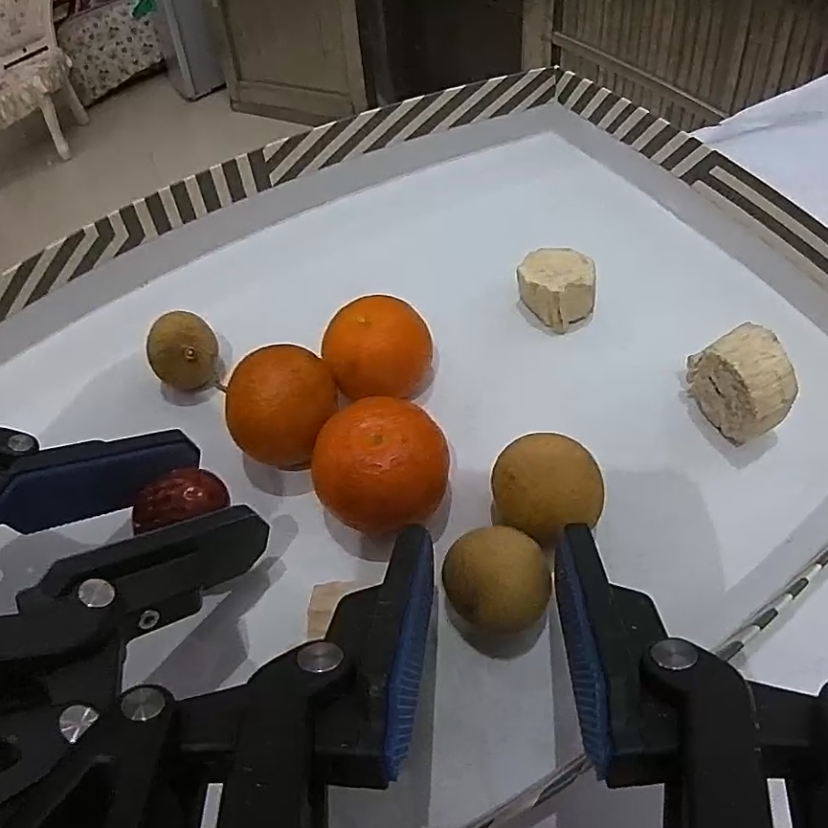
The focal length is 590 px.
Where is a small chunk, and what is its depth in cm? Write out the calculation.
Location: (555, 279)
Edge pixels: (519, 290), (594, 290)
Size in pixels = 594 − 519 = 75 px
Real size ≈ 2.4 cm
Distance from the camera = focal length × real size / size in pixels = 590 × 2.4 / 75 = 18.9 cm
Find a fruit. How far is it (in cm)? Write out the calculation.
Location: (380, 457)
Edge pixels: (315, 488), (445, 440)
Size in pixels = √((445 − 315)² + (488 − 440)²) = 139 px
Real size ≈ 3.3 cm
Distance from the camera = focal length × real size / size in pixels = 590 × 3.3 / 139 = 14.0 cm
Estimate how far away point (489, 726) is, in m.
0.118
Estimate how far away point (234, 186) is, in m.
0.207
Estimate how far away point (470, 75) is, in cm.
144.6
